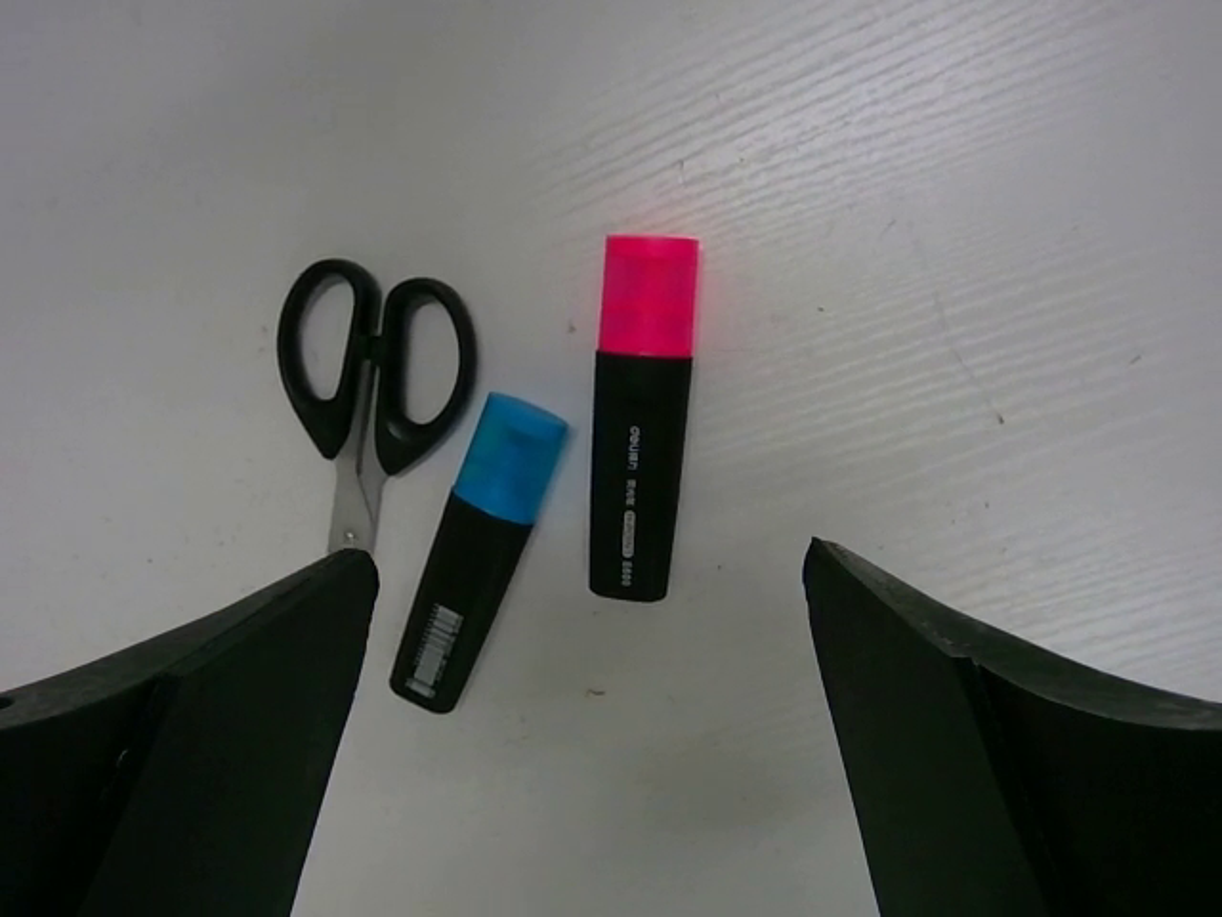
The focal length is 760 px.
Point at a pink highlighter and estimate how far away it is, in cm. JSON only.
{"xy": [646, 329], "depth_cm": 20.6}
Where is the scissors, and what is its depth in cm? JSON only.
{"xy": [363, 428], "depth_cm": 23.7}
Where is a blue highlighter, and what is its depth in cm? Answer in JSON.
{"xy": [516, 447], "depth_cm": 21.9}
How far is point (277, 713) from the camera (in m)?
0.106
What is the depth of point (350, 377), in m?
0.231
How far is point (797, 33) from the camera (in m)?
0.201
